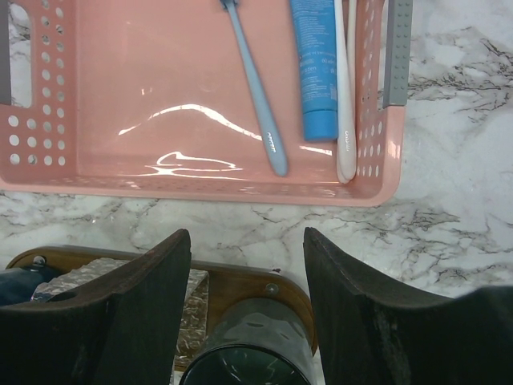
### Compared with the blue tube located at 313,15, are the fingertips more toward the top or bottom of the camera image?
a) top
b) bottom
b)

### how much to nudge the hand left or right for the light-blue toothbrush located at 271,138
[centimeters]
right: 1.7 centimeters

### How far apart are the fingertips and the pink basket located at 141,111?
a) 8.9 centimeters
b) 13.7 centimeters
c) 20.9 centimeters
c)

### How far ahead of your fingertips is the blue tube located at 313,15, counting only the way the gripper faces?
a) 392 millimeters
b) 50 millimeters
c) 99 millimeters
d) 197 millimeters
d)

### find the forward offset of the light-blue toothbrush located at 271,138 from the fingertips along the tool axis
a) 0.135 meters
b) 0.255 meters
a)

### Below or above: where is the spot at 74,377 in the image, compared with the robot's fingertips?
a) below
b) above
a)

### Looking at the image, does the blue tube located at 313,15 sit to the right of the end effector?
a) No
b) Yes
b)

